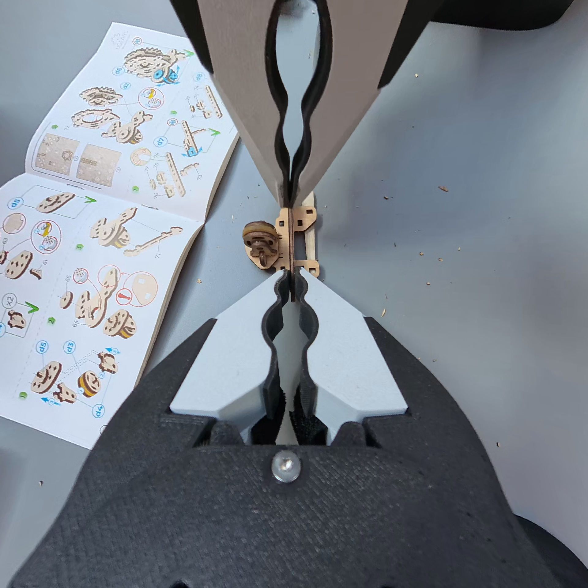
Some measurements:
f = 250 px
(1) camera to the spot at pixel <209, 91> distance pls
No need to be exact. Use a full sentence.
Solution: The spot at pixel <209, 91> is at a depth of 19 cm.
(2) Tell me whether the spot at pixel <116, 203> is closer to the camera than the spot at pixel <7, 41>. True or false?
Solution: True
(3) Find the depth of the spot at pixel <396, 13>. No need to be exact. Use a full sentence.
Solution: In this image, the depth of the spot at pixel <396, 13> is roughly 7 cm.
(4) Find the depth of the spot at pixel <333, 98>. No need to be exact. Use a full sentence.
Solution: In this image, the depth of the spot at pixel <333, 98> is roughly 9 cm.
